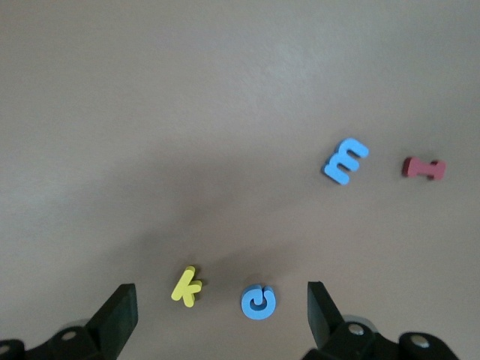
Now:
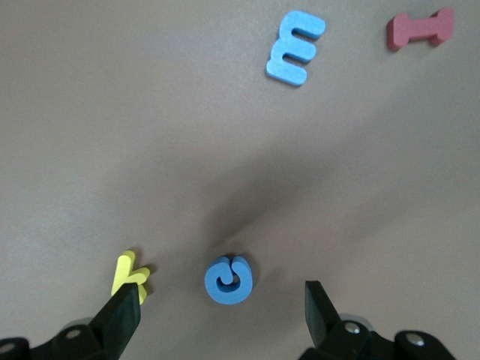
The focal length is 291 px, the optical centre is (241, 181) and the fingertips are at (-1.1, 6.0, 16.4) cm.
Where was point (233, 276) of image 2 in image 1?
[262, 300]
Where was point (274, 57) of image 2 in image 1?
[331, 163]
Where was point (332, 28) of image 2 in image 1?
[371, 153]
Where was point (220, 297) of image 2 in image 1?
[250, 313]
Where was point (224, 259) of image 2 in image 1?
[259, 287]
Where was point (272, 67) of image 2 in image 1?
[328, 170]
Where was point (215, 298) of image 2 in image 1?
[247, 313]
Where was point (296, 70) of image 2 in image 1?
[343, 175]
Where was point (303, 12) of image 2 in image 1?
[356, 140]
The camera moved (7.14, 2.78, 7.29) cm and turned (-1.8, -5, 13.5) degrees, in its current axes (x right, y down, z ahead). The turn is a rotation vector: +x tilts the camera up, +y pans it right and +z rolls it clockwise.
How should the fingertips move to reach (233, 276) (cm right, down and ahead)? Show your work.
Same point in image 1: (262, 300)
Lens distortion: small
Corrected for the turn = (262, 300) rotated by (1.8, 5, -13.5) degrees = (313, 280)
Disparity in x = 313 - 233 = 80 px
Pixels from centre = 313 - 241 = 72 px
Depth = (focal length * move right - pixels from centre * move ahead) / disparity = (291 * 7.14 - 72 * 7.29) / 80 = (2077.74 - 524.88) / 80 = 1552.86 / 80 = 19.4 cm
Right of the camera = (x - centre x) * depth / focal length = (233 - 241) * 19.4 / 291 = -0.5 cm
Down from the camera = (y - centre y) * depth / focal length = (276 - 181) * 19.4 / 291 = 6.3 cm
Offset = (right, down, depth) - fingertips = (-0.5, 6.3, 19.4) - (-1.1, 6.0, 16.4) = (0.6, 0.3, 3.0) cm
Is that point where the fingertips would close? no
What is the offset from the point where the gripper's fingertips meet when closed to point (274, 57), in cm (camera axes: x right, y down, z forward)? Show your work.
Same point in image 1: (331, 163)
Lens distortion: small
Corrected for the turn = (331, 163) rotated by (1.8, 5, -13.5) degrees = (352, 129)
Disparity in x = 352 - 274 = 78 px
Pixels from centre = 352 - 241 = 111 px
Depth = (focal length * move right - pixels from centre * move ahead) / disparity = (291 * 7.14 - 111 * 7.29) / 78 = (2077.74 - 809.19) / 78 = 1268.55 / 78 = 16.3 cm
Right of the camera = (x - centre x) * depth / focal length = (274 - 241) * 16.3 / 291 = 1.8 cm
Down from the camera = (y - centre y) * depth / focal length = (57 - 181) * 16.3 / 291 = -6.9 cm
Offset = (right, down, depth) - fingertips = (1.8, -6.9, 16.3) - (-1.1, 6.0, 16.4) = (2.9, -12.9, -0.1) cm
Is that point where the fingertips would close? no
